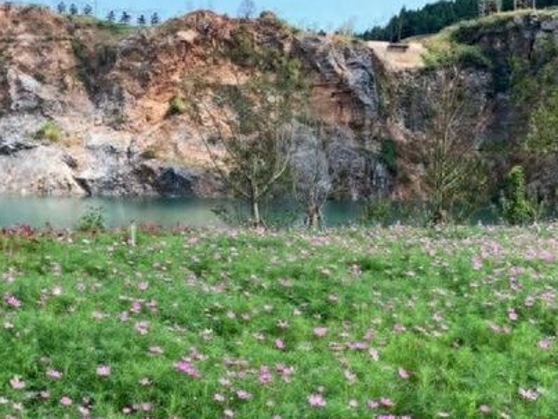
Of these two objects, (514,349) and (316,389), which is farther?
(514,349)

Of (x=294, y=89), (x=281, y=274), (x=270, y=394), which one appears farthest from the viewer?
(x=294, y=89)

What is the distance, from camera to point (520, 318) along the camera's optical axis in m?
10.2

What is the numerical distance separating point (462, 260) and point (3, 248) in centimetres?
827

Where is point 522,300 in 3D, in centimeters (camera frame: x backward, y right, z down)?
(-1083, 345, 131)

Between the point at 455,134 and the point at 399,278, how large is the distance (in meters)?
28.8

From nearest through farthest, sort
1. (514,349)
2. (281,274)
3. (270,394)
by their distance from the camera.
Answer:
(270,394), (514,349), (281,274)

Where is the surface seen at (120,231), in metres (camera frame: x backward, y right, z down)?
(-15.95, -3.48, 0.48)

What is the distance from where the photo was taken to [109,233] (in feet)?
51.6

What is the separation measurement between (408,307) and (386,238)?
6921 mm

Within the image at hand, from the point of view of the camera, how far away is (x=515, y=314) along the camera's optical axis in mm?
10199

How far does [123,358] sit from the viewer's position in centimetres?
730

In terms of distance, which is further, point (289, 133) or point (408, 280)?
point (289, 133)

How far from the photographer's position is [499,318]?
1006 cm

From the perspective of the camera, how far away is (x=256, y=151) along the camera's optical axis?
1322 inches

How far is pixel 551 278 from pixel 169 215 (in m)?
52.9

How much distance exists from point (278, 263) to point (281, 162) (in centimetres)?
2220

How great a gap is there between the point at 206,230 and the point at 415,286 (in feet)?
24.3

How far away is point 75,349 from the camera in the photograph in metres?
7.37

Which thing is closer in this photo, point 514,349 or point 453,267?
point 514,349

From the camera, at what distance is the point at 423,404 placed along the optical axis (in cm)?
707

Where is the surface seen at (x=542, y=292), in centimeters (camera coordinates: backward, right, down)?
(-1125, 386, 124)

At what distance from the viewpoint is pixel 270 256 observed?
13.0 metres
